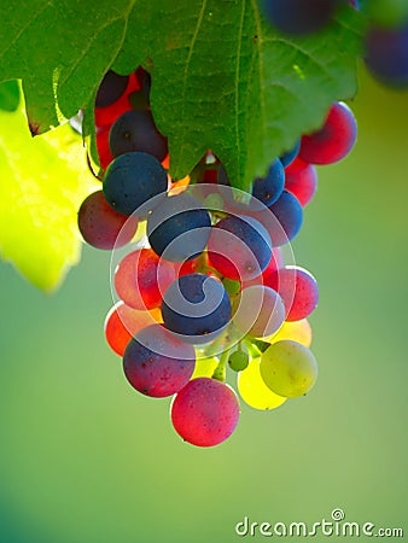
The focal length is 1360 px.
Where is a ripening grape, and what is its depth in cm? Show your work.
Position in the image: (158, 362)
Endpoints: (128, 344), (187, 380)
Apparent size = sqrt((187 - 128)^2 + (380 - 344)^2) = 69 px
Real size ≈ 1.3 cm
Distance from the camera = focal length * real size / apparent size = 1360 * 1.3 / 69 = 25.6 cm
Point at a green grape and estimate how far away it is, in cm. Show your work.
Position in the image: (289, 368)
Endpoints: (268, 348), (309, 389)
Apparent size = sqrt((309 - 268)^2 + (389 - 348)^2) = 58 px
Real size ≈ 1.1 cm
Distance from the camera = focal length * real size / apparent size = 1360 * 1.1 / 58 = 25.8 cm
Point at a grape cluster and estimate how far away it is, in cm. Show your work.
Position in the image: (205, 264)
Endpoints: (140, 69), (234, 427)
Apparent size = sqrt((234 - 140)^2 + (427 - 69)^2) = 370 px
Real size ≈ 7.1 cm
Distance from the camera = focal length * real size / apparent size = 1360 * 7.1 / 370 = 26.1 cm
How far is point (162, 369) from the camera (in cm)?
25.1
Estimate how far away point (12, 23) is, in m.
0.253
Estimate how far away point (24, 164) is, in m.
0.314
